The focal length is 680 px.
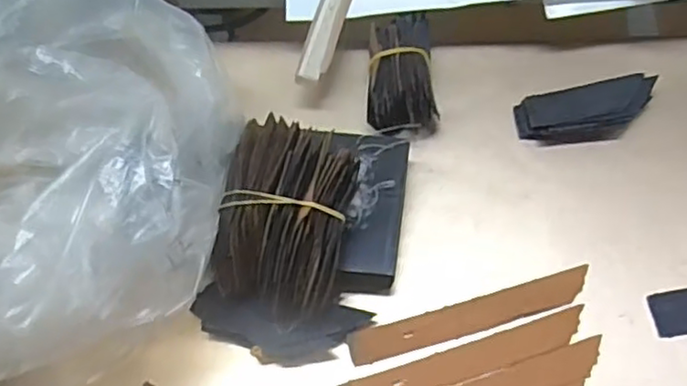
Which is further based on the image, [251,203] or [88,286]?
[251,203]

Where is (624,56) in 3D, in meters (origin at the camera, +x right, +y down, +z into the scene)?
(0.166, -0.081, 0.394)

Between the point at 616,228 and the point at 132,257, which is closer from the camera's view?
the point at 132,257

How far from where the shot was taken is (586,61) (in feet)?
1.296

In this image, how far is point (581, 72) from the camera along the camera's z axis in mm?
392

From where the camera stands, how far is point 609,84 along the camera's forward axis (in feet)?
1.260

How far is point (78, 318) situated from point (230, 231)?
0.244 ft

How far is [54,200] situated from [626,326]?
0.879 feet

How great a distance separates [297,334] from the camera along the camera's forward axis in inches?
12.73

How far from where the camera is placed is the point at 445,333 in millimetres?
332

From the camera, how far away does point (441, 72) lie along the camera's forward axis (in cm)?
40.5

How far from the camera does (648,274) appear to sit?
33.6 cm

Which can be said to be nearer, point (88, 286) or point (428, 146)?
point (88, 286)

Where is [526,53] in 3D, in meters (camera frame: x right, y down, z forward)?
(0.110, -0.084, 0.405)

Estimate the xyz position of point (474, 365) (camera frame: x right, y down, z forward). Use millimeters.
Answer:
(64, 84, 323)

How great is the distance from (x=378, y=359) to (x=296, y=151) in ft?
0.357

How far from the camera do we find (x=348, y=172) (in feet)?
1.044

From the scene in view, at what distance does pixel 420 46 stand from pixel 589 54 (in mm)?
105

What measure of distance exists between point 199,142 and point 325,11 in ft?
0.412

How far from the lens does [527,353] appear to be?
0.323m

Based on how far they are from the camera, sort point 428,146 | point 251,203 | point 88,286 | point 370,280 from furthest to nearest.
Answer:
1. point 428,146
2. point 370,280
3. point 251,203
4. point 88,286

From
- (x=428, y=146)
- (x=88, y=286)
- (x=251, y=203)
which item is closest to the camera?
(x=88, y=286)

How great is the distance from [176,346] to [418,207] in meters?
0.145
